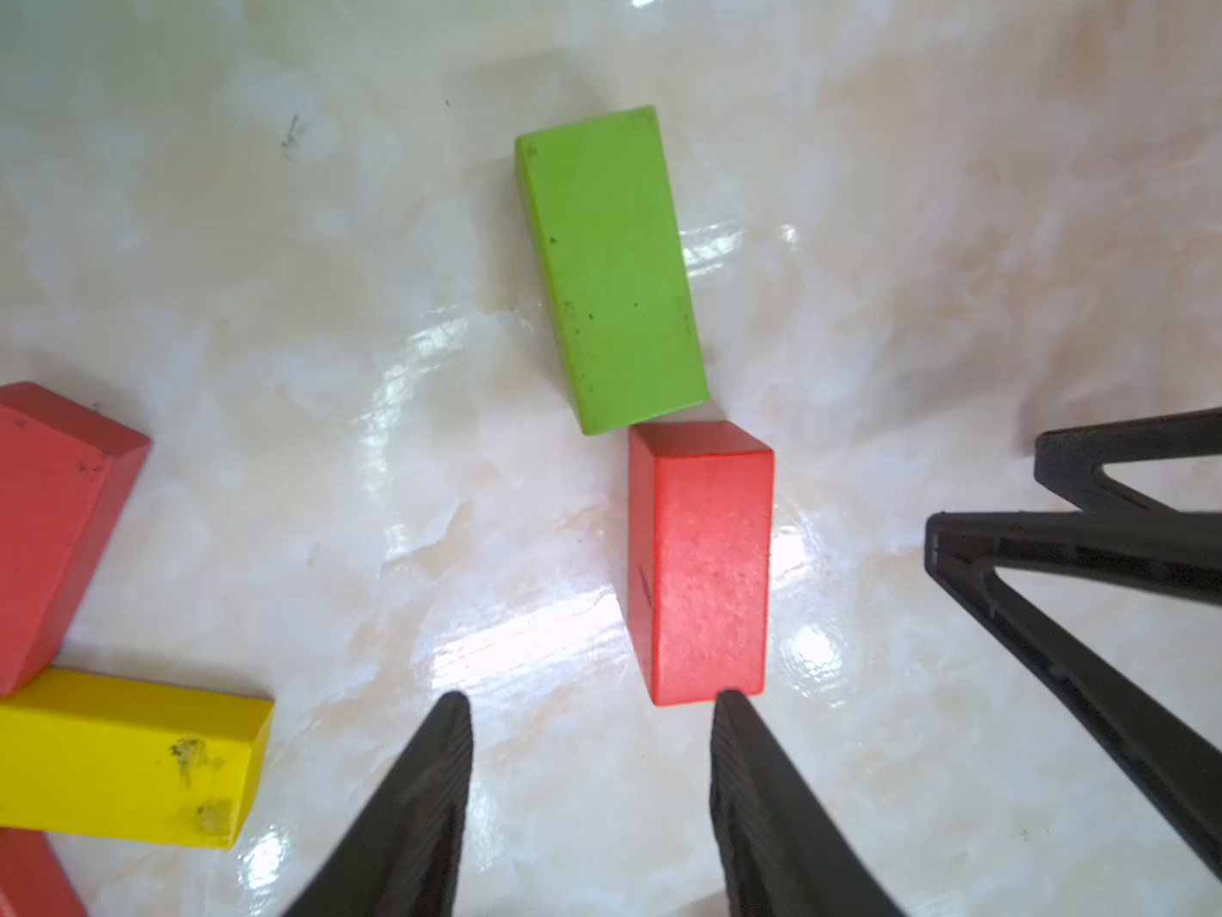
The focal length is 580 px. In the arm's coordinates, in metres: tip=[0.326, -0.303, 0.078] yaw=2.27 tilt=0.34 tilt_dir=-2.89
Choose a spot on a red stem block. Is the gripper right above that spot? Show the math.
Red stem block: at (5, 880)
Going straight down, the gripper lands at: (559, 544)
Gap right in the picture: about -0.137 m
Gap up in the picture: about -0.068 m
Picture right, in the arm's axes = (cos(yaw), sin(yaw)) = (cos(2.27), sin(2.27)) = (-0.644, 0.765)
Picture up, in the arm's axes = (-sin(yaw), cos(yaw)) = (-0.765, -0.644)
Move = gap right * picture right + gap up * picture up = -0.137 * (-0.644, 0.765) + (-0.068) * (-0.765, -0.644) = (0.140, -0.061) m
New position = tip + move = (0.326, -0.303) + (0.140, -0.061) = (0.466, -0.364) m
Distance to move = sqrt(0.140^2 + (-0.061)^2) = 0.153 m
Lined up (within 0.02 m)? 0.153 >= 0.02, so no
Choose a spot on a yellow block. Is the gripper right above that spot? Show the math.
Yellow block: at (109, 757)
Going straight down, the gripper lands at: (559, 544)
Gap right in the picture: about -0.108 m
Gap up in the picture: about -0.037 m
Picture right, in the arm's axes = (cos(yaw), sin(yaw)) = (cos(2.27), sin(2.27)) = (-0.644, 0.765)
Picture up, in the arm's axes = (-sin(yaw), cos(yaw)) = (-0.765, -0.644)
Move = gap right * picture right + gap up * picture up = -0.108 * (-0.644, 0.765) + (-0.037) * (-0.765, -0.644) = (0.098, -0.059) m
New position = tip + move = (0.326, -0.303) + (0.098, -0.059) = (0.424, -0.362) m
Distance to move = sqrt(0.098^2 + (-0.059)^2) = 0.114 m
Lined up (within 0.02 m)? 0.114 >= 0.02, so no
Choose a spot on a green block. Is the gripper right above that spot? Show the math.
Green block: at (592, 171)
Going straight down, the gripper lands at: (559, 544)
Gap right in the picture: about 0.005 m
Gap up in the picture: about 0.087 m
Picture right, in the arm's axes = (cos(yaw), sin(yaw)) = (cos(2.27), sin(2.27)) = (-0.644, 0.765)
Picture up, in the arm's axes = (-sin(yaw), cos(yaw)) = (-0.765, -0.644)
Move = gap right * picture right + gap up * picture up = 0.005 * (-0.644, 0.765) + 0.087 * (-0.765, -0.644) = (-0.070, -0.052) m
New position = tip + move = (0.326, -0.303) + (-0.070, -0.052) = (0.256, -0.355) m
Distance to move = sqrt((-0.070)^2 + (-0.052)^2) = 0.087 m
Lined up (within 0.02 m)? 0.087 >= 0.02, so no
